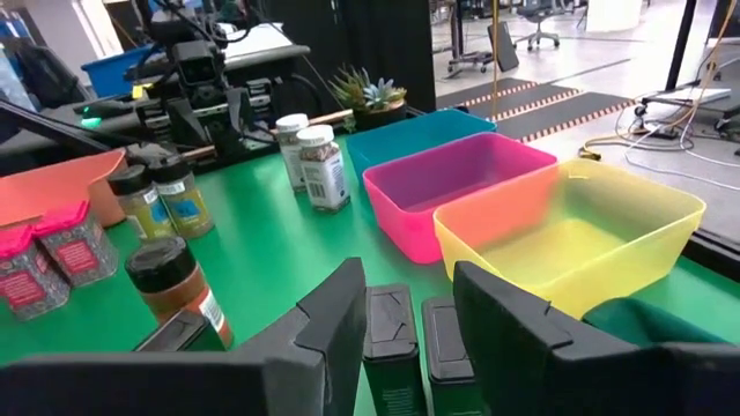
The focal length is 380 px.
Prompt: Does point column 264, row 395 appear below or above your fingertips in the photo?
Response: In the photo, point column 264, row 395 is below the fingertips.

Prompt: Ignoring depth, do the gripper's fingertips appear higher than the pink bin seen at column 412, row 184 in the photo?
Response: Nope.

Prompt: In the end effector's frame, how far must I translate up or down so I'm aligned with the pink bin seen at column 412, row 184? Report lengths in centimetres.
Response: Move the gripper 7.9 centimetres down.

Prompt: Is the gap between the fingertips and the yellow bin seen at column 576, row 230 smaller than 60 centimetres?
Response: Yep

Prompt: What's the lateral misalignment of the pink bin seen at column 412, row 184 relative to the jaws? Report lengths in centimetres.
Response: 3.5 centimetres to the right, more or less.

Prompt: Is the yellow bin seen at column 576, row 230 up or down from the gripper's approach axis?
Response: You'd move down.

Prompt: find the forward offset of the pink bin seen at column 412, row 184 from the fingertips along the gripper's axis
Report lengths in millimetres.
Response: 358 millimetres along the approach axis.

